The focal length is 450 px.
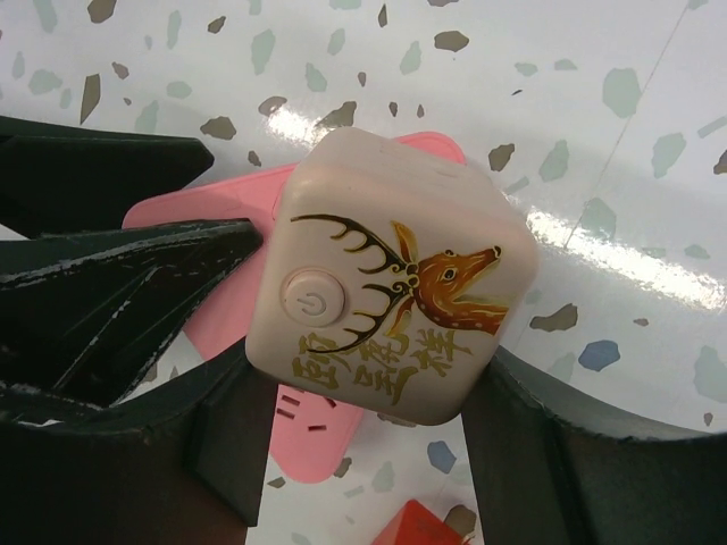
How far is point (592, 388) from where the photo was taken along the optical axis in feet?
0.60

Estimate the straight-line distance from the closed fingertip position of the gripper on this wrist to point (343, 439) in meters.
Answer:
0.05

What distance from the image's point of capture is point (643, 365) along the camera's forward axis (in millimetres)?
177

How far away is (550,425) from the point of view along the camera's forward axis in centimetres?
6.9

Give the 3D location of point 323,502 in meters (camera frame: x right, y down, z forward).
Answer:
(-0.024, 0.110, 0.219)

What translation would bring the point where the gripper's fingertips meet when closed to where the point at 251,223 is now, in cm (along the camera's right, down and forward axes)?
(-4.2, -3.8, 1.3)

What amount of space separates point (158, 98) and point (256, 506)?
0.647 ft

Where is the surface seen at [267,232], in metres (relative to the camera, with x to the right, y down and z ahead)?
(-0.039, -0.018, 0.166)

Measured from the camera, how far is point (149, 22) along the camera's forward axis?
217 mm

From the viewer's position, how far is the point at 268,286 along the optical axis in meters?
0.10

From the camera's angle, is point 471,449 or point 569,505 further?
point 471,449

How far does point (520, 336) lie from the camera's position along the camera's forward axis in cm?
18.8

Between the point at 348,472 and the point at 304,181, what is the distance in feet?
0.55

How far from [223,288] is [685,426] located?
0.622 ft

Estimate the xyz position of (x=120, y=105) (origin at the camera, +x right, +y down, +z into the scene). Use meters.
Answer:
(-0.128, -0.089, 0.225)

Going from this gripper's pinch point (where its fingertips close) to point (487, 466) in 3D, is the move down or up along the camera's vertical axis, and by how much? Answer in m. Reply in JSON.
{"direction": "down", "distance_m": 0.026}

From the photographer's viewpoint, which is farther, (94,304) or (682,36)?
(682,36)

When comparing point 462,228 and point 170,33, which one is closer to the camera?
point 462,228

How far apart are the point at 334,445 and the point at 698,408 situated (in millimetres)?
143

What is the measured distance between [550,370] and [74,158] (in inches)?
8.02

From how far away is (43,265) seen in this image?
11.8cm

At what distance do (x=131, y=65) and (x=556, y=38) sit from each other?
199 mm

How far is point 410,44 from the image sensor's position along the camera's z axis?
0.614 ft

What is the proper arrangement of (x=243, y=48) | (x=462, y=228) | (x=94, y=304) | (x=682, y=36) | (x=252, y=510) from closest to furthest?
(x=462, y=228), (x=252, y=510), (x=94, y=304), (x=682, y=36), (x=243, y=48)

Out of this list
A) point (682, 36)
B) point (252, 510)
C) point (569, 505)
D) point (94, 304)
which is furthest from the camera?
point (682, 36)

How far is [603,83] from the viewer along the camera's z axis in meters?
0.17

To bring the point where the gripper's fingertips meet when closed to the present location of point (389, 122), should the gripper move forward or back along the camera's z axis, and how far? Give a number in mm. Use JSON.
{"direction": "forward", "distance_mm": 43}
